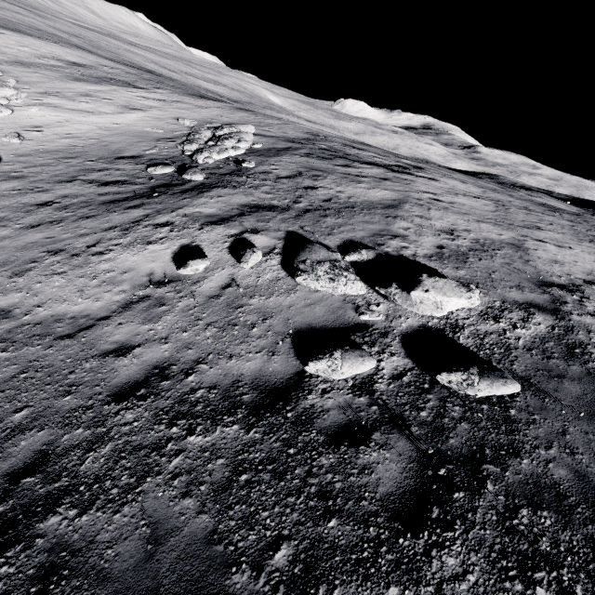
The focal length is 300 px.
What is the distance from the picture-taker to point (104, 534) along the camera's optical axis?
10.6 ft

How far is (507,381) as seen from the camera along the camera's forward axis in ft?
14.5

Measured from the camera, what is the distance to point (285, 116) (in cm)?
7706

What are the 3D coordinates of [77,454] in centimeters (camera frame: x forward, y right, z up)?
(393, -290, -207)

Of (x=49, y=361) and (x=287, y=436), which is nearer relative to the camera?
(x=287, y=436)

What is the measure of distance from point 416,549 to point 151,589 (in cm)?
262

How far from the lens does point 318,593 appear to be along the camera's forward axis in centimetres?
278

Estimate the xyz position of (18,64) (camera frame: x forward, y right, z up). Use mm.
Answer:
(21109, -19823, 16525)

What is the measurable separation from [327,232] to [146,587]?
7474 mm

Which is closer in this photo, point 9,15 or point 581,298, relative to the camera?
point 581,298

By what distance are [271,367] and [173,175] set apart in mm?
10121

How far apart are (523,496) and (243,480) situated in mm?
3222

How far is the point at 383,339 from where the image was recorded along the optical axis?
5344mm

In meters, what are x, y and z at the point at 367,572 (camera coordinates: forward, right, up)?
(2.89, 0.68, -2.67)

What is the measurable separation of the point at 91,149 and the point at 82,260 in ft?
31.9

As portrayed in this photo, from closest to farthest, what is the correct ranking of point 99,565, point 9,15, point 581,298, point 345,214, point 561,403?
point 99,565
point 561,403
point 581,298
point 345,214
point 9,15

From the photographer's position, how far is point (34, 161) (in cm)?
1270

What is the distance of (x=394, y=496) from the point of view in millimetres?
3395

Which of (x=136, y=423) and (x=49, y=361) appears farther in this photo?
(x=49, y=361)

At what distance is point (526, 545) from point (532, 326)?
162 inches

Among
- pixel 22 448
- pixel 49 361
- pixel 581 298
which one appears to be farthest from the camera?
pixel 581 298

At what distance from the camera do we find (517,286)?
7.05m

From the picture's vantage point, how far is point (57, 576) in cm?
295
